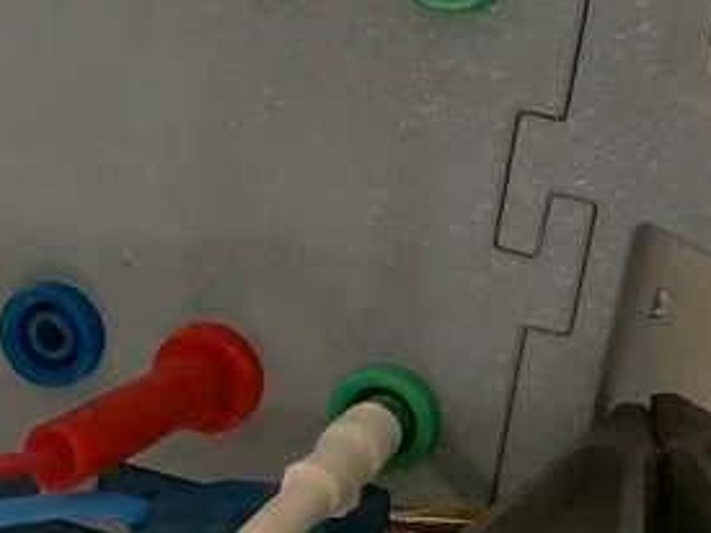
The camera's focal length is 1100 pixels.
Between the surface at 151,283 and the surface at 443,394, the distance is 1.6 inches.
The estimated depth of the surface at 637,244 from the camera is 4.9 inches.
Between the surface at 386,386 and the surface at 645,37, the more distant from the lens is the surface at 386,386.
